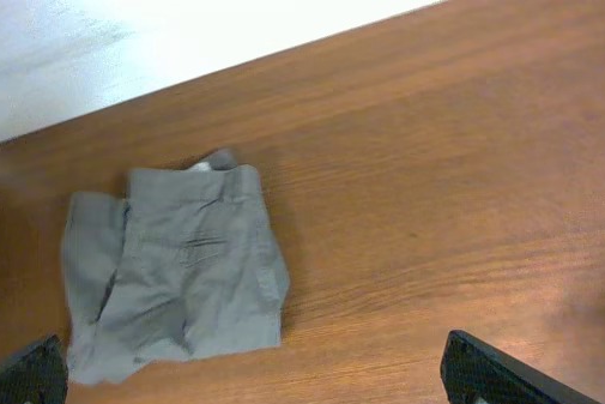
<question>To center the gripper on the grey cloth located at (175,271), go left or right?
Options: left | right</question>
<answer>left</answer>
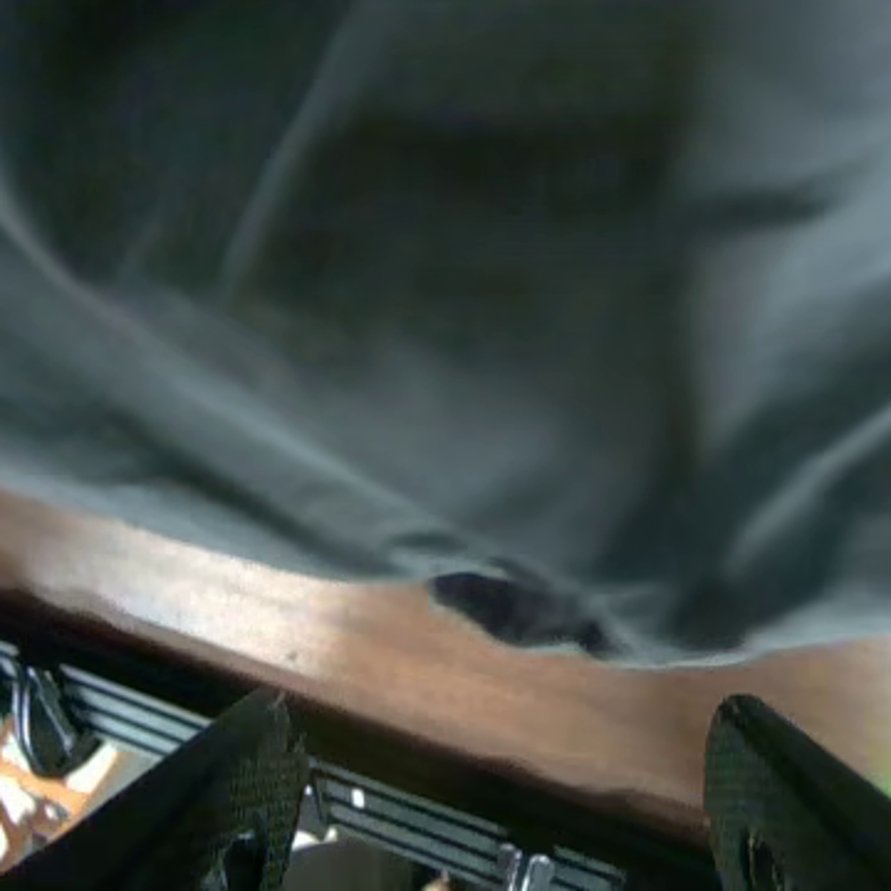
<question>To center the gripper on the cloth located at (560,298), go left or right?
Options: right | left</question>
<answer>right</answer>
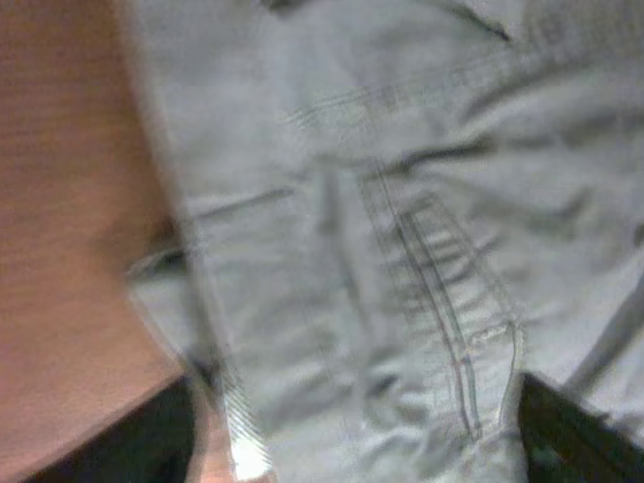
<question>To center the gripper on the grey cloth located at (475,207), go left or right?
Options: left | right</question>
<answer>right</answer>
